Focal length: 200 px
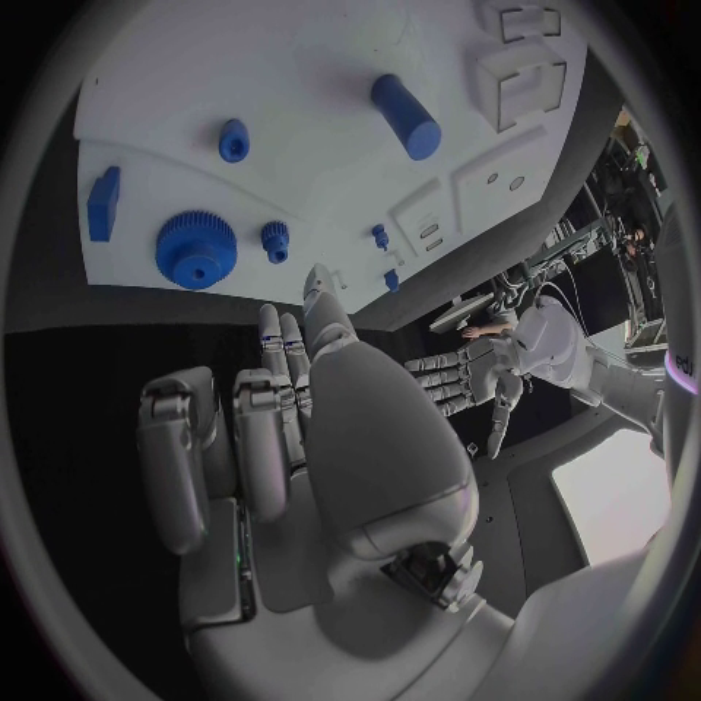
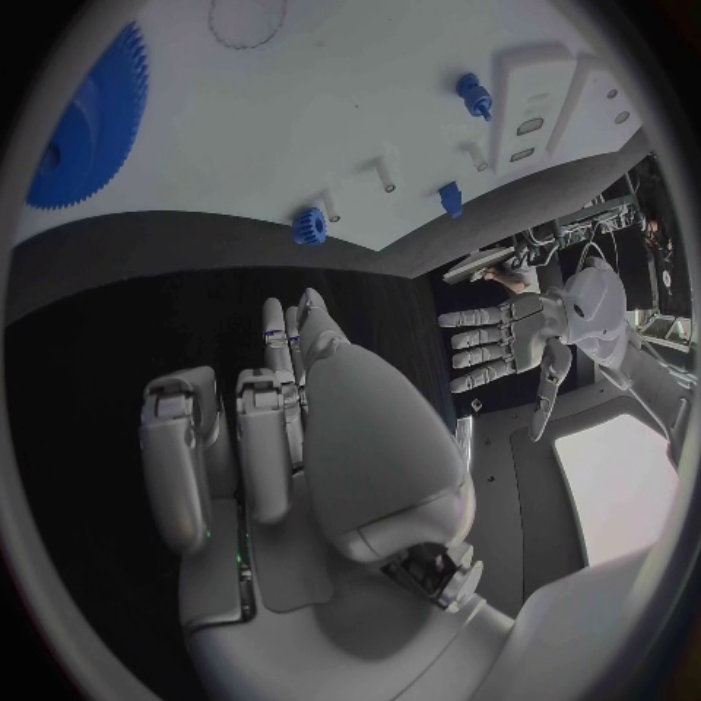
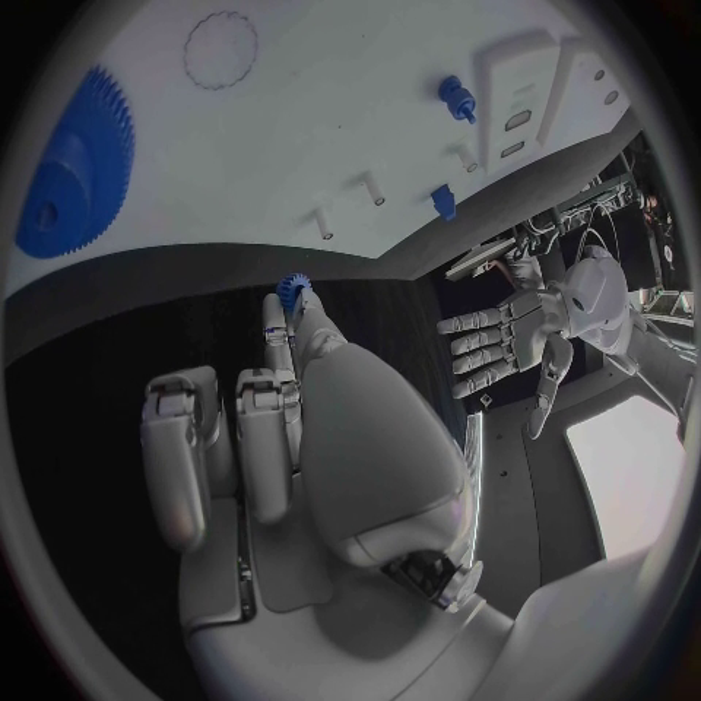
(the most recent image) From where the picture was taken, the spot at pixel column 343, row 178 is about 10.8 cm away.
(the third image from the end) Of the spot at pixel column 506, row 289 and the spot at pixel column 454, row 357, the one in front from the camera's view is the spot at pixel column 454, row 357.
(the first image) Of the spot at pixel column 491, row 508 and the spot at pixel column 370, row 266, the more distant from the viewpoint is the spot at pixel column 491, row 508.
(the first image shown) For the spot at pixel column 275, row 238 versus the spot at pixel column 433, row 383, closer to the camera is the spot at pixel column 275, row 238.
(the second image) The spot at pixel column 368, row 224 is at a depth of 19.0 cm.
